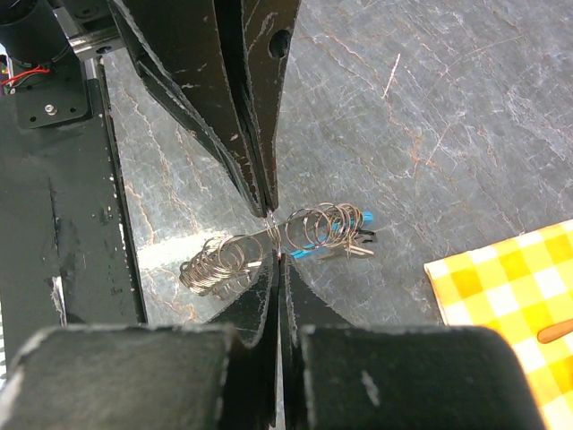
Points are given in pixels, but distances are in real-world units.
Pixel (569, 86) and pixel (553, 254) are 20.9 centimetres apart.
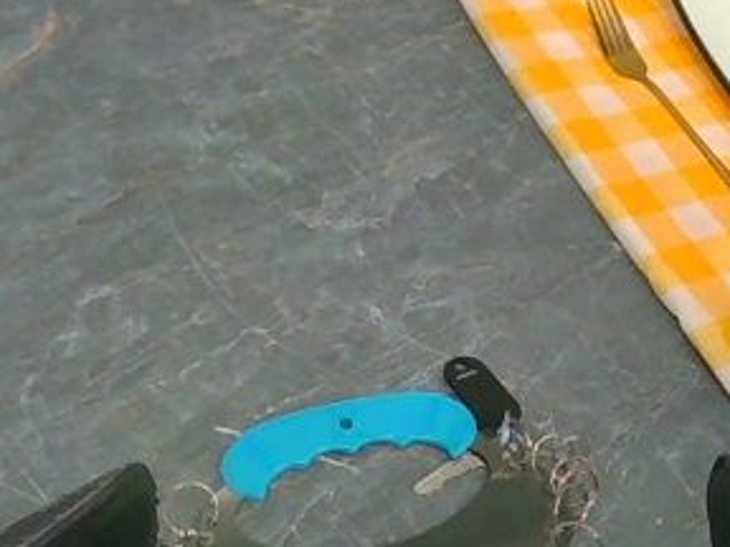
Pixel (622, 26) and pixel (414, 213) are 22.0 centimetres apart.
